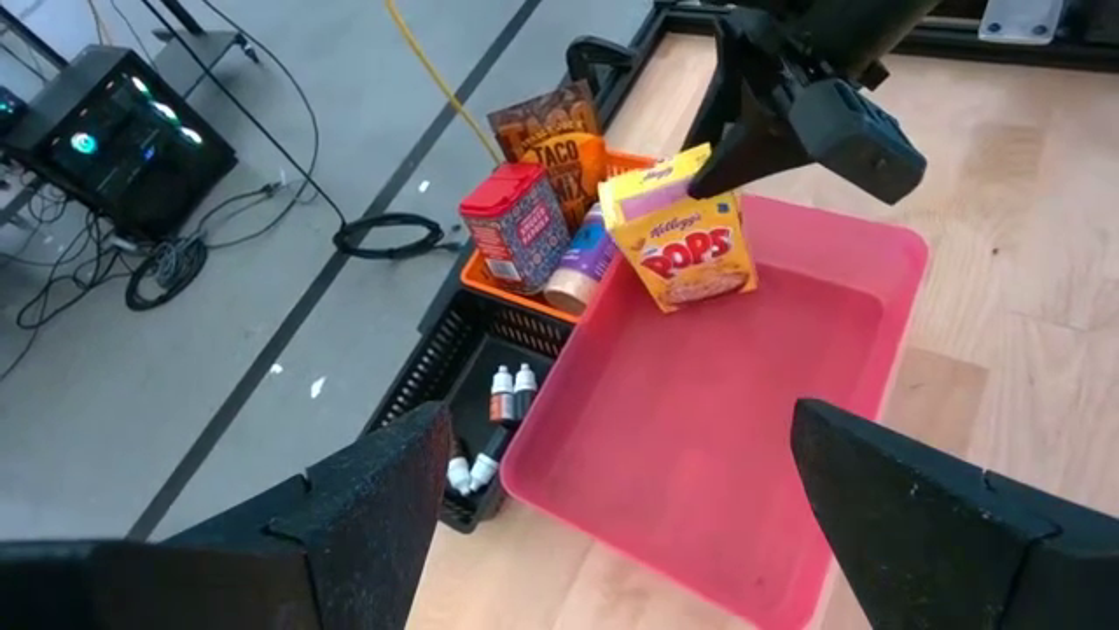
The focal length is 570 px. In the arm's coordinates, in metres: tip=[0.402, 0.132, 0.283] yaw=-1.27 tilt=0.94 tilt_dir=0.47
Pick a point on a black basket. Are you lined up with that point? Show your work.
Black basket: pixel (483, 326)
Spot straight below the gripper: (689, 598)
Gap right in the image: about -0.141 m
Gap up in the image: about 0.201 m
Image right, in the arm's axes = (cos(yaw), sin(yaw)) = (cos(-1.27), sin(-1.27)) = (0.296, -0.955)
Image up, in the arm's axes = (-sin(yaw), cos(yaw)) = (0.955, 0.296)
Move = gap right * image right + gap up * image up = -0.141 * (0.296, -0.955) + 0.201 * (0.955, 0.296) = (0.150, 0.194) m
New position = tip + move = (0.402, 0.132) + (0.150, 0.194) = (0.552, 0.326) m
Distance to move = sqrt(0.150^2 + 0.194^2) = 0.245 m
Lined up (within 0.02 m)? 0.245 >= 0.02, so no
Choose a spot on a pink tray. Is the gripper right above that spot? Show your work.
Pink tray: pixel (651, 457)
Spot straight below the gripper: (689, 598)
Gap right in the image: about -0.017 m
Gap up in the image: about 0.088 m
Image right, in the arm's axes = (cos(yaw), sin(yaw)) = (cos(-1.27), sin(-1.27)) = (0.296, -0.955)
Image up, in the arm's axes = (-sin(yaw), cos(yaw)) = (0.955, 0.296)
Move = gap right * image right + gap up * image up = -0.017 * (0.296, -0.955) + 0.088 * (0.955, 0.296) = (0.079, 0.042) m
New position = tip + move = (0.402, 0.132) + (0.079, 0.042) = (0.481, 0.174) m
Distance to move = sqrt(0.079^2 + 0.042^2) = 0.089 m
Lined up (within 0.02 m)? 0.089 >= 0.02, so no
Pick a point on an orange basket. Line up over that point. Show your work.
Orange basket: pixel (472, 273)
Spot straight below the gripper: (689, 598)
Gap right in the image: about -0.137 m
Gap up in the image: about 0.225 m
Image right, in the arm's axes = (cos(yaw), sin(yaw)) = (cos(-1.27), sin(-1.27)) = (0.296, -0.955)
Image up, in the arm's axes = (-sin(yaw), cos(yaw)) = (0.955, 0.296)
Move = gap right * image right + gap up * image up = -0.137 * (0.296, -0.955) + 0.225 * (0.955, 0.296) = (0.174, 0.197) m
New position = tip + move = (0.402, 0.132) + (0.174, 0.197) = (0.576, 0.329) m
Distance to move = sqrt(0.174^2 + 0.197^2) = 0.263 m
Lined up before moving (within 0.02 m)? 0.263 >= 0.02, so no
